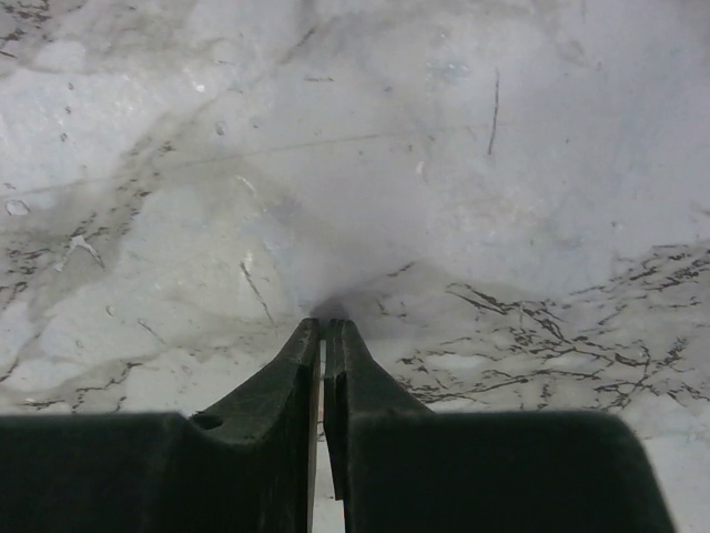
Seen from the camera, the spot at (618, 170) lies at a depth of 129 millimetres.
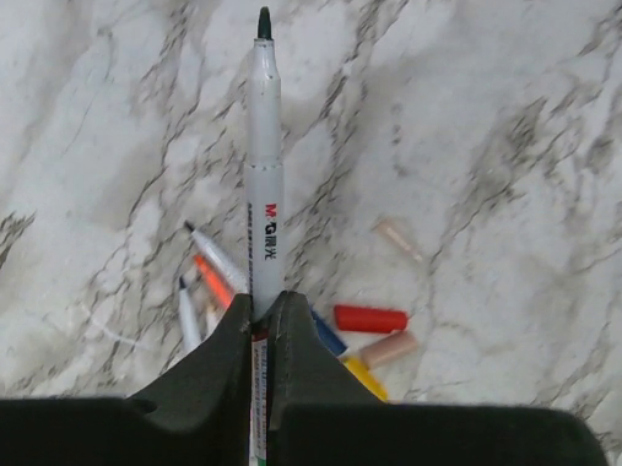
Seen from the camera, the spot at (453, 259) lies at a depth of 317 millimetres.
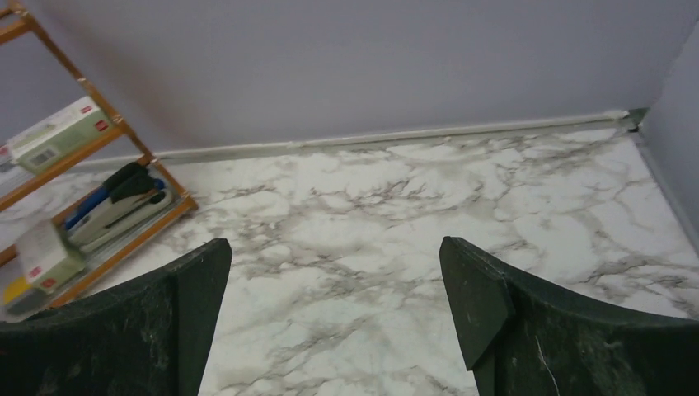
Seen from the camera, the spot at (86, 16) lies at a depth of 472 millimetres.
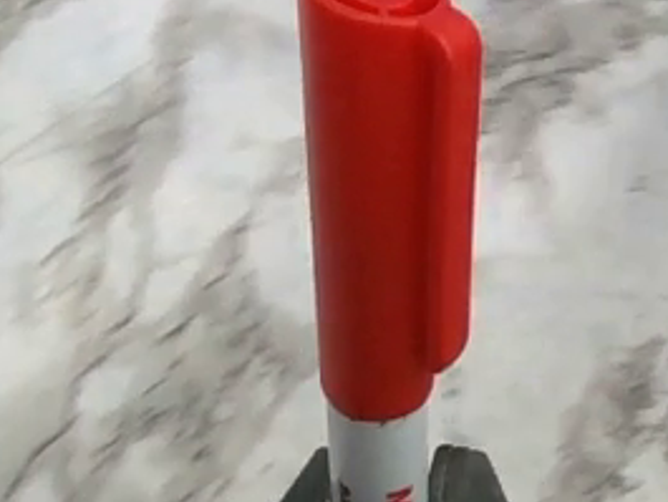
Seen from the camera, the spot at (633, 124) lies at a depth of 468 millimetres.
